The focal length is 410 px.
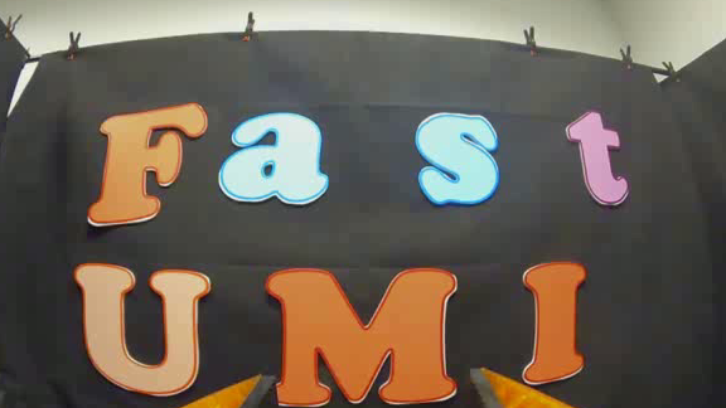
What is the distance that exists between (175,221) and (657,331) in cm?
109.3

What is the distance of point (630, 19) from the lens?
1.963 m

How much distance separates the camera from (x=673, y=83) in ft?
2.989

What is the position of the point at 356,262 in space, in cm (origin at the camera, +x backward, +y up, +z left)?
(-69.8, -11.7, 1.2)

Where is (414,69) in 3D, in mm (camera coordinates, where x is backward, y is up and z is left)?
(-828, 331, -111)

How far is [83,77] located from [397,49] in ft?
2.472

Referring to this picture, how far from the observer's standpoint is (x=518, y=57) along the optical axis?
88.6cm

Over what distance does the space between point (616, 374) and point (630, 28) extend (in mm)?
2458

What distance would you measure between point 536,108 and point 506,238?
14.09 inches

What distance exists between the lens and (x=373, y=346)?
64.4 cm

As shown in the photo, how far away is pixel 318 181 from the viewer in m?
0.739

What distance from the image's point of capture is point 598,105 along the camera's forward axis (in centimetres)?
87.0

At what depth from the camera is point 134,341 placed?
24.04 inches

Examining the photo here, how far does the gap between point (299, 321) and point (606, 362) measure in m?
0.668

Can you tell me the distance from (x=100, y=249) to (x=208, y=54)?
521 millimetres

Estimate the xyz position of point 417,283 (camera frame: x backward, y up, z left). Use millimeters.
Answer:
(-686, -159, -95)

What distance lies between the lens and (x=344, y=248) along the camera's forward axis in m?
0.707

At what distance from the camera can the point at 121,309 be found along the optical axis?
62.4 centimetres
